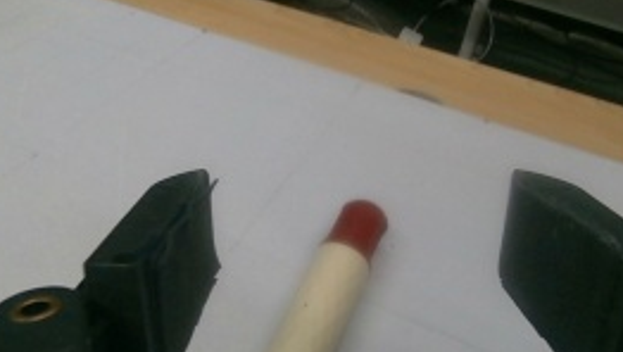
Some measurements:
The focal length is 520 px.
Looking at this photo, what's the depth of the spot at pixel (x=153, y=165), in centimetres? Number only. 26.4
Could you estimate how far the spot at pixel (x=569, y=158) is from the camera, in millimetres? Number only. 288
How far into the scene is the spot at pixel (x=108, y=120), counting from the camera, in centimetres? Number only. 28.8
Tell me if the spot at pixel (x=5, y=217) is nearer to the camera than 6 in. No.
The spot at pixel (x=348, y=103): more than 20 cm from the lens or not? Yes.
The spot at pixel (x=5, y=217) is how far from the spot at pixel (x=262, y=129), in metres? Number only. 0.133
